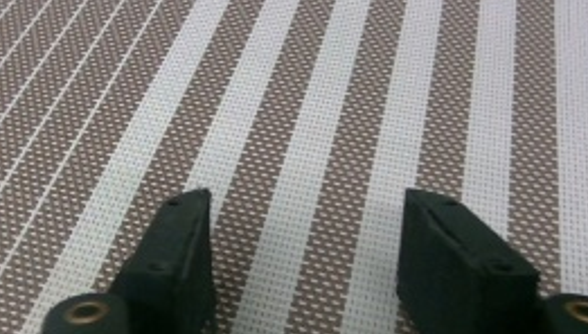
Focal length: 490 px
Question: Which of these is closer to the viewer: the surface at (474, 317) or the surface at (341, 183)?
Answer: The surface at (474, 317).

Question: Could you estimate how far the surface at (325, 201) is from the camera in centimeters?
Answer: 12.2 cm.

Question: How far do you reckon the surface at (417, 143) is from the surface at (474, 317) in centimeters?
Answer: 7.2 cm.

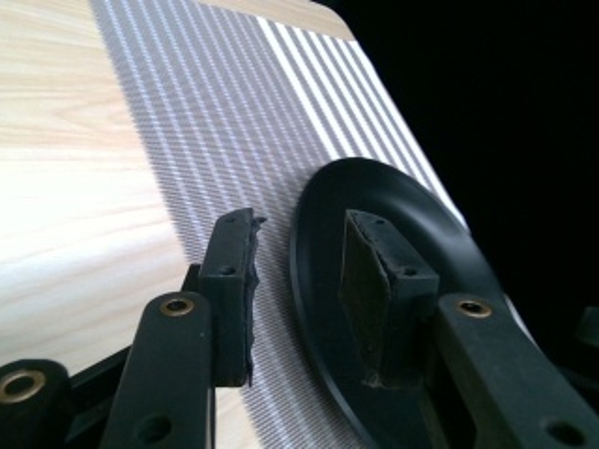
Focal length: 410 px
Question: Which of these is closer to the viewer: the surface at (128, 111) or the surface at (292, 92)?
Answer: The surface at (128, 111).

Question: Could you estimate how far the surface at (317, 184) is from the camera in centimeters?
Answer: 25.7 cm.

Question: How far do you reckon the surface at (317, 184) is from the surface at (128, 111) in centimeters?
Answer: 11.9 cm.

